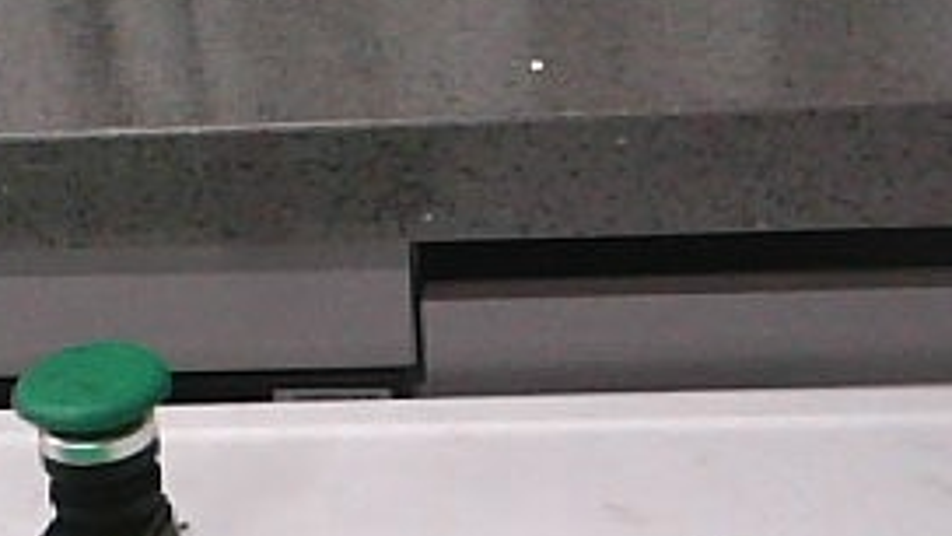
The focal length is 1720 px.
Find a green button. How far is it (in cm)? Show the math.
Position in the image: (89, 387)
Opposite edges: (15, 388), (166, 388)
Size in pixels = 166 - 15 = 151 px
True size ≈ 3.7 cm
Depth = focal length · true size / size in pixels = 1720 · 3.7 / 151 = 42.1 cm
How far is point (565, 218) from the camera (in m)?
0.52
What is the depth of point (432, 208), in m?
0.52
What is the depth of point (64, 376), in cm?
42.4
